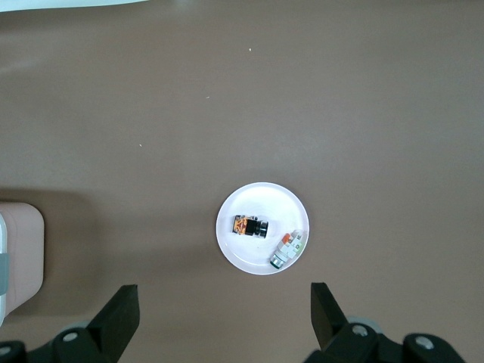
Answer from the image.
Would you be wrong to say the white box located at x=20, y=221 is in neither the centre nor the left of the picture?
Yes.
If this photo were cropped to just its left half, would most of the white box located at x=20, y=221 survive the crop?
Yes.
